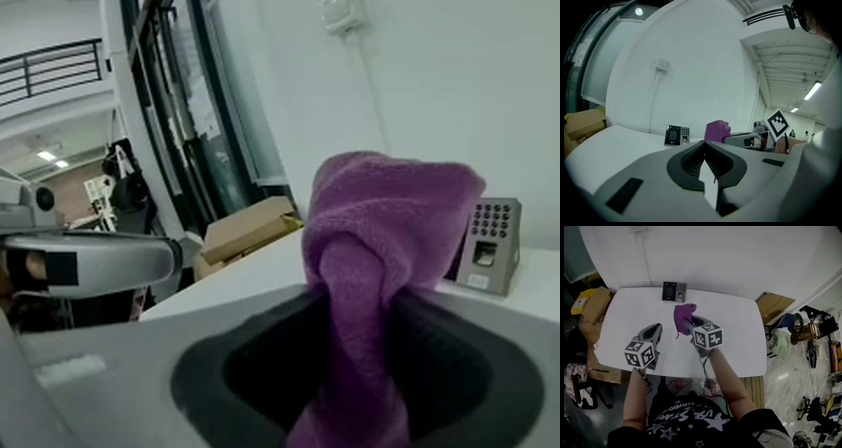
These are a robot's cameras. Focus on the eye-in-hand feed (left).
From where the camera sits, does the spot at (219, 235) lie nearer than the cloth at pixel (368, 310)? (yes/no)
no
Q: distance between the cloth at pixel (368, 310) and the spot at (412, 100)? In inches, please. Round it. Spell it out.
nineteen inches
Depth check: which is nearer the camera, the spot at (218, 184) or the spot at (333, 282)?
the spot at (333, 282)
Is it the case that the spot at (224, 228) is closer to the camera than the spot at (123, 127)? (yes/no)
yes
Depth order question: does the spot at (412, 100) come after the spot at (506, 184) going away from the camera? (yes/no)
yes
